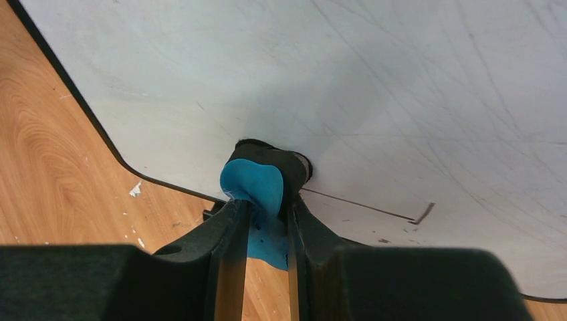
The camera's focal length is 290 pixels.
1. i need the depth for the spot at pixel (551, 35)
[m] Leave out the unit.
0.070
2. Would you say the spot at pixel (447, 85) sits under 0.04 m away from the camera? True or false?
False
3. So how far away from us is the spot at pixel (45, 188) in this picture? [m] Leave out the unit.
0.232
